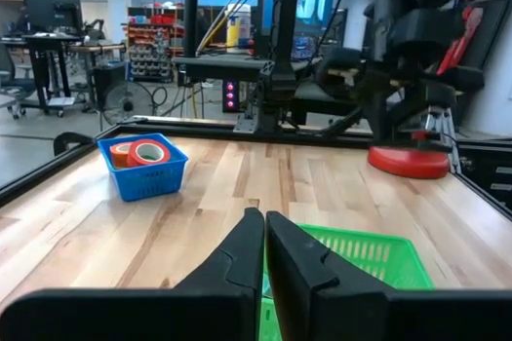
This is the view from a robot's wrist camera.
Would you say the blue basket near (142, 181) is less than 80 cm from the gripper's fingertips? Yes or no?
yes

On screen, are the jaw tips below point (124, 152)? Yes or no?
Yes.

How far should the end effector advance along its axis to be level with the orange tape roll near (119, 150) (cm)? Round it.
Around 37 cm to go.

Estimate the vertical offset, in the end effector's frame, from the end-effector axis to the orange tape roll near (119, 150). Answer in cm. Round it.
The up/down move of the end effector in its own frame that lines it up with the orange tape roll near (119, 150) is 8 cm down.

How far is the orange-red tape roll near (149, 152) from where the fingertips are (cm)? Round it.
Around 40 cm, I'd say.

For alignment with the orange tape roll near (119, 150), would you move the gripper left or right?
Left, I think.

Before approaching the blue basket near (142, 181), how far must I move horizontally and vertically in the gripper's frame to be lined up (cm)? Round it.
To line the gripper up with the blue basket near (142, 181) in its own frame, it should move 14 cm left and 11 cm down.

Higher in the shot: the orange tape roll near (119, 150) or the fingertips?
In the shot, the orange tape roll near (119, 150) appears higher than the fingertips.

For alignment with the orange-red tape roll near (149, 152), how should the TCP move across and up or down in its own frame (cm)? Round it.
It's 14 cm left and 9 cm down in the gripper's frame.

